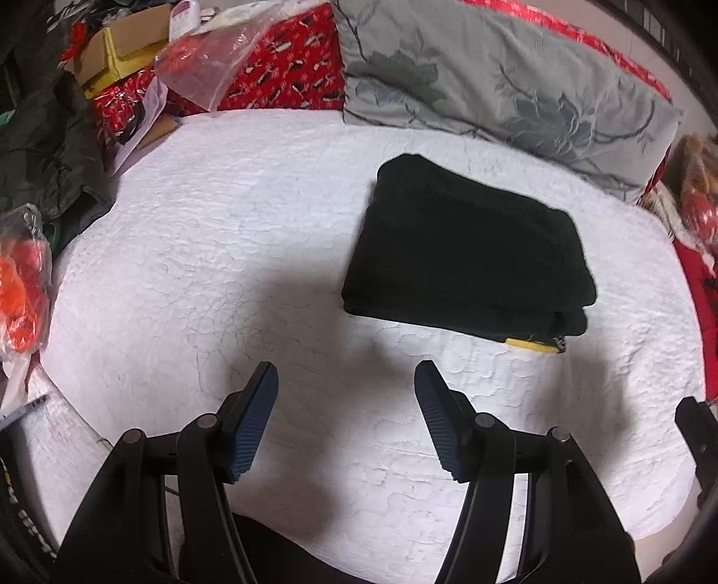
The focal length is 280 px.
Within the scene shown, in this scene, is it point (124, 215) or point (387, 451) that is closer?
point (387, 451)

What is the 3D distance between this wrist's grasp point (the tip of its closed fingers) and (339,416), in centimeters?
6.0

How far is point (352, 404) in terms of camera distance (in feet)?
0.570

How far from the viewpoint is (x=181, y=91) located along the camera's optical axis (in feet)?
1.413

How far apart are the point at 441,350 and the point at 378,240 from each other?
93 mm

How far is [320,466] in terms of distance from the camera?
0.506ft

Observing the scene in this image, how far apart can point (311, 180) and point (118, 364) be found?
0.916 feet

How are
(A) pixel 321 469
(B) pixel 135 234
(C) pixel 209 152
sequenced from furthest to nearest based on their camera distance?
(C) pixel 209 152 > (B) pixel 135 234 > (A) pixel 321 469

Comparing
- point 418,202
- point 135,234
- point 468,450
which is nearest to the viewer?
point 468,450

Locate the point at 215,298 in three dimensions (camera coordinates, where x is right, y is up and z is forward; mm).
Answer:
(-111, -3, 216)

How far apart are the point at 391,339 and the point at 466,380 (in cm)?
6.3

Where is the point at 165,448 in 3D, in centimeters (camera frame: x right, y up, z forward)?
(-5.6, -4.7, 6.2)

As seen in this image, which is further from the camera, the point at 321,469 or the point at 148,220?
the point at 148,220

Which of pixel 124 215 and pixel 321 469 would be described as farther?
pixel 124 215

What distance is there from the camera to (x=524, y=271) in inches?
7.00

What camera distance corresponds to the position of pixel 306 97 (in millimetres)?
466

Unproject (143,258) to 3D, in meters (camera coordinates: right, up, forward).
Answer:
(-0.226, 0.040, 0.246)

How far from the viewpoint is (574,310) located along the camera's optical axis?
0.537ft

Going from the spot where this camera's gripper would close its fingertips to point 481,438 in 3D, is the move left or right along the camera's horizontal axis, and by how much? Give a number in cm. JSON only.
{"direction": "right", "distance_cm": 3.9}

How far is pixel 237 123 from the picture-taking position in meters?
0.426

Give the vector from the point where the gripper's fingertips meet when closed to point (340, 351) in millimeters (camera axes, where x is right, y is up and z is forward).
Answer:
(-4, -5, 62)

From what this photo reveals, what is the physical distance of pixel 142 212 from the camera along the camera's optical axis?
0.966 ft

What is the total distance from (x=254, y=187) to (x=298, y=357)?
8.34 inches

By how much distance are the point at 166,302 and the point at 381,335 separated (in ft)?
0.633

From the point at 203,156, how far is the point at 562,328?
0.503 metres

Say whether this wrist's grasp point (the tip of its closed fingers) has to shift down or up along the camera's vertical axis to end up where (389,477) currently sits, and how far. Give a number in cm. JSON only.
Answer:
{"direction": "down", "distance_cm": 8.3}

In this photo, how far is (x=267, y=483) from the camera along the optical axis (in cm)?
14.8
